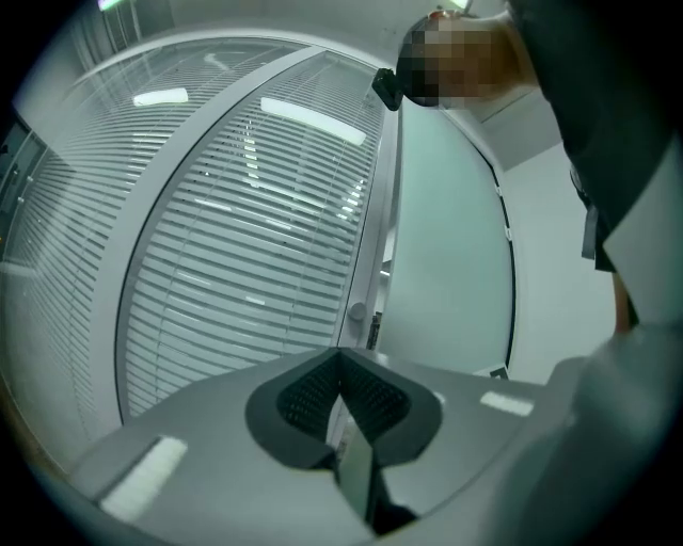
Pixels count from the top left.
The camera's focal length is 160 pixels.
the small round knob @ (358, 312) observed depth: 10.6 inches
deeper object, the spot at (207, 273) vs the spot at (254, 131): the spot at (254, 131)
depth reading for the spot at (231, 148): 9.4 inches
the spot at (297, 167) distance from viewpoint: 11.0 inches
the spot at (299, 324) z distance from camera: 9.6 inches
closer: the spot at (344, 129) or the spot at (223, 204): the spot at (223, 204)
